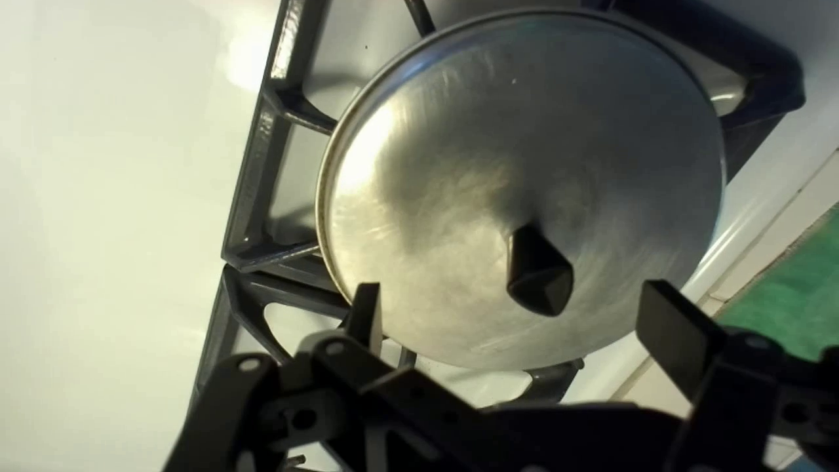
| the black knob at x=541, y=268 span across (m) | 0.03 |
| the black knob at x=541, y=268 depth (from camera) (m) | 0.16 |
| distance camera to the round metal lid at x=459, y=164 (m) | 0.17 |
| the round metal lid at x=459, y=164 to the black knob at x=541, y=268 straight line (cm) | 5 |
